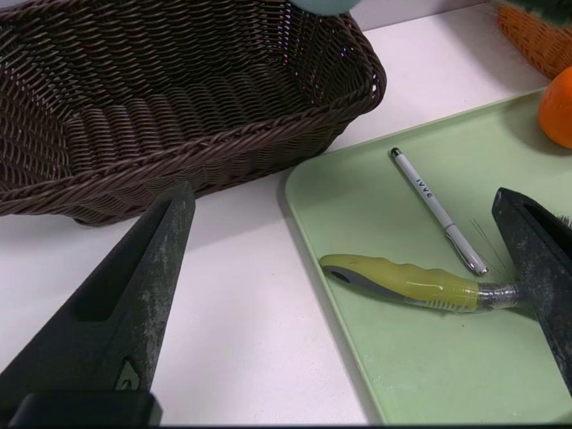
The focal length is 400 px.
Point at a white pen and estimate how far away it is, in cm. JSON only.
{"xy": [437, 209], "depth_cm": 34.7}
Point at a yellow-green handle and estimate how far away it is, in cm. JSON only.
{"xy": [412, 284], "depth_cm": 29.2}
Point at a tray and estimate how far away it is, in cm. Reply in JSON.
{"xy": [443, 371], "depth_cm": 28.7}
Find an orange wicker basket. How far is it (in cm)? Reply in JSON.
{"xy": [549, 42], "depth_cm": 41.2}
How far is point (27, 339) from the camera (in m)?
0.30
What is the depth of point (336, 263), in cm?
30.2
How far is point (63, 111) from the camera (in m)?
0.38
